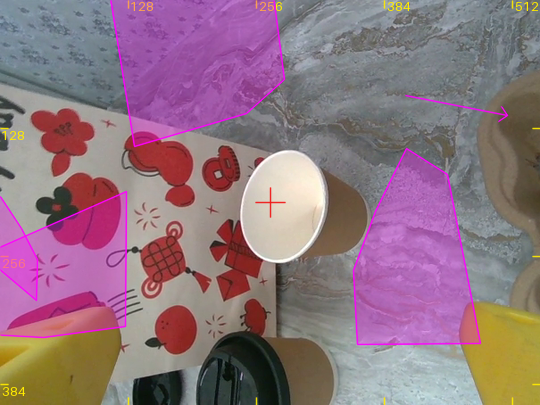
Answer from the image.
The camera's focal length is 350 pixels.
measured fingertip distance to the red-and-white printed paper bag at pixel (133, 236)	22.2 centimeters
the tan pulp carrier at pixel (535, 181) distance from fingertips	21.4 centimeters
